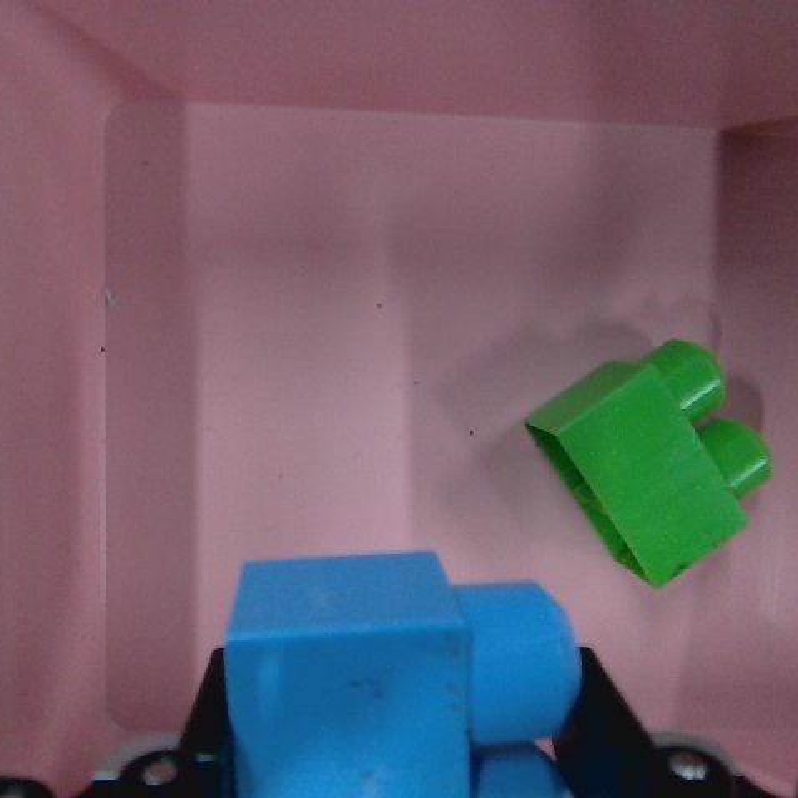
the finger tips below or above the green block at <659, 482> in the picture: below
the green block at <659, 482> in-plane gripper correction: right: 0.083 m / up: 0.023 m
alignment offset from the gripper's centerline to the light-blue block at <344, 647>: left: 0.013 m / up: 0.021 m
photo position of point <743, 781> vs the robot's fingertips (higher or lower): lower
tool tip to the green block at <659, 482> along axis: 0.086 m
